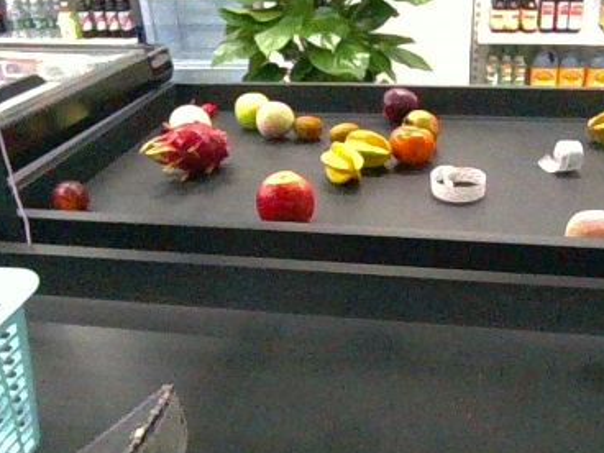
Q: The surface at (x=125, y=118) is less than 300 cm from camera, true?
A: Yep
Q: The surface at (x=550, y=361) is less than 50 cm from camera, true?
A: Nope
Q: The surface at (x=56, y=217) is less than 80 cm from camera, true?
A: Nope
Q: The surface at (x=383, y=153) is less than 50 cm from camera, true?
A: Nope
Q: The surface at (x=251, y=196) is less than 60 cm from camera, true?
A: Nope
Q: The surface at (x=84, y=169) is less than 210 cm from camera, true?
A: Yep
